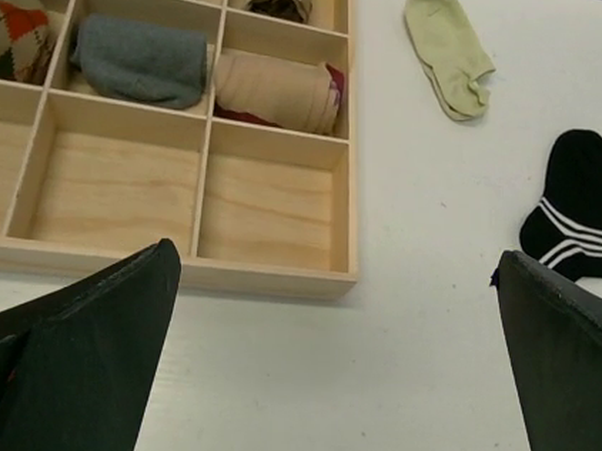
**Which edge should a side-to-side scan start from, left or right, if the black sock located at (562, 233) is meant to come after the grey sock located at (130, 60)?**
Left.

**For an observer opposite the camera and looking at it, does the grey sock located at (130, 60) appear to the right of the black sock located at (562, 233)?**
Yes.

